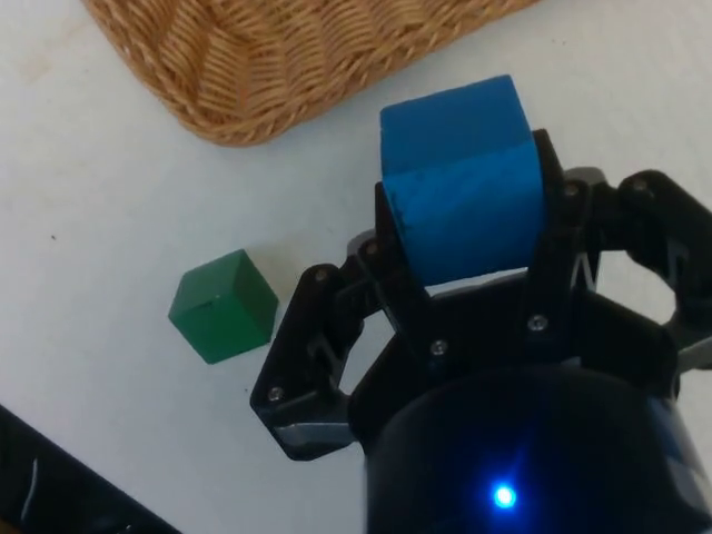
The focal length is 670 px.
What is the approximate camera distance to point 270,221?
45.6cm

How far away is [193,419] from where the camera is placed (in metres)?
0.570

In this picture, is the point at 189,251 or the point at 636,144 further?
the point at 189,251

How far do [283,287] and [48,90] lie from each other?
7.63 inches

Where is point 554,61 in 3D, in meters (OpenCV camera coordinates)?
(0.113, -0.125, 0.393)

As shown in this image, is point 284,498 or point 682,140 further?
point 284,498

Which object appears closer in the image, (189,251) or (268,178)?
(268,178)

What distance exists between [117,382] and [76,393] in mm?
39

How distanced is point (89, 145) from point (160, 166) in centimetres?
4.4

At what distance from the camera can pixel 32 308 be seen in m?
0.505

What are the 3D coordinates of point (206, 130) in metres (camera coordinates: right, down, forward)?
(-0.079, -0.077, 0.353)

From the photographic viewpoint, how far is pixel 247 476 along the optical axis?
61.3 cm

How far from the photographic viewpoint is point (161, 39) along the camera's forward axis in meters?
0.340

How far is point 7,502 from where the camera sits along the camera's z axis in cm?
89.8

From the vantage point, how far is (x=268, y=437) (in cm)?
58.3

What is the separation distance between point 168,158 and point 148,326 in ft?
0.472

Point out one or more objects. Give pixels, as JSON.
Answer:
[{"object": "blue block", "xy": [465, 190]}]

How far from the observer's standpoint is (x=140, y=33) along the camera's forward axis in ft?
1.074
